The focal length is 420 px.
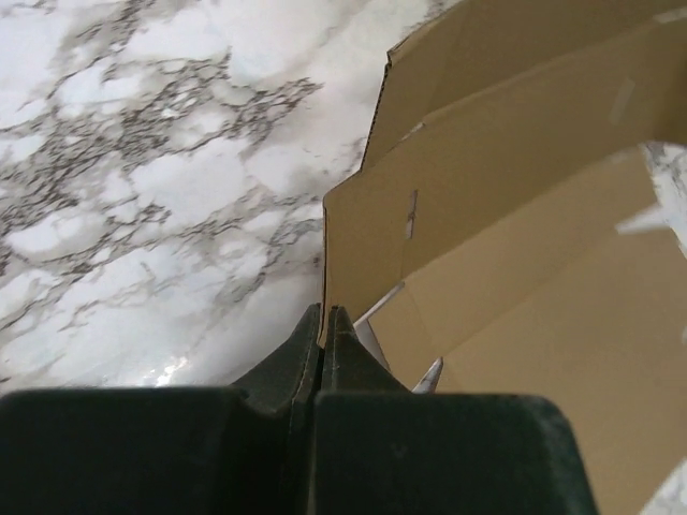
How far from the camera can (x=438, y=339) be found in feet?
0.767

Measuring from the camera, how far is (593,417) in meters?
0.252

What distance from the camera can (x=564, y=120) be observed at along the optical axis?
8.99 inches

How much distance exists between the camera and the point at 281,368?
90mm

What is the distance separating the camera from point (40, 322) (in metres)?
0.183

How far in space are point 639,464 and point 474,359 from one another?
0.126m

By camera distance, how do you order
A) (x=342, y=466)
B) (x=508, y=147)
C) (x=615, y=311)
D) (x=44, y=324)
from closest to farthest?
(x=342, y=466)
(x=44, y=324)
(x=508, y=147)
(x=615, y=311)

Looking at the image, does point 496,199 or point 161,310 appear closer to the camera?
point 161,310

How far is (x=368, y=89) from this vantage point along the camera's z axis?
0.888ft

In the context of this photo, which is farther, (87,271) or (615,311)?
(615,311)

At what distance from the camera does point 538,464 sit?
3.0cm

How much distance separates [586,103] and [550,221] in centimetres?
7.5

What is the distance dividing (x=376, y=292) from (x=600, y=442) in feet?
0.558

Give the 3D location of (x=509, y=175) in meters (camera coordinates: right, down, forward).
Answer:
(0.088, -0.047, 0.227)

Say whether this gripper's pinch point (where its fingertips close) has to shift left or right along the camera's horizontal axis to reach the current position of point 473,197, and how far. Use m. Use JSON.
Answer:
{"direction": "right", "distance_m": 0.073}

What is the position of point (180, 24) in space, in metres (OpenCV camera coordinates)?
(-0.097, -0.139, 0.243)

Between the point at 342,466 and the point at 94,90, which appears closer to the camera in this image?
the point at 342,466

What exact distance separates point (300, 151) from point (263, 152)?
0.021 m

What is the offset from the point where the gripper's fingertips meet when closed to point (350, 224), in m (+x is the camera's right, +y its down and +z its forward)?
(0.008, -0.033, 0.009)

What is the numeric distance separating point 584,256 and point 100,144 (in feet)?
0.978

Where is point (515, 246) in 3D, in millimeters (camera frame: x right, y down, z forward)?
(105, -10, 261)

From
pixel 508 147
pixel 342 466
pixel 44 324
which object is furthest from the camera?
pixel 508 147

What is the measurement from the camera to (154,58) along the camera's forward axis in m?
0.232

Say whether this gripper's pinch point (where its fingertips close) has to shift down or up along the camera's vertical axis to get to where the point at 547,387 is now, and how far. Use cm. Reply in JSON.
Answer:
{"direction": "down", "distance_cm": 5.6}

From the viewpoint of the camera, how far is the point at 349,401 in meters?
0.033

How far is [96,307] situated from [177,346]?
40mm

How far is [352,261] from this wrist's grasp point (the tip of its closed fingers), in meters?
0.034
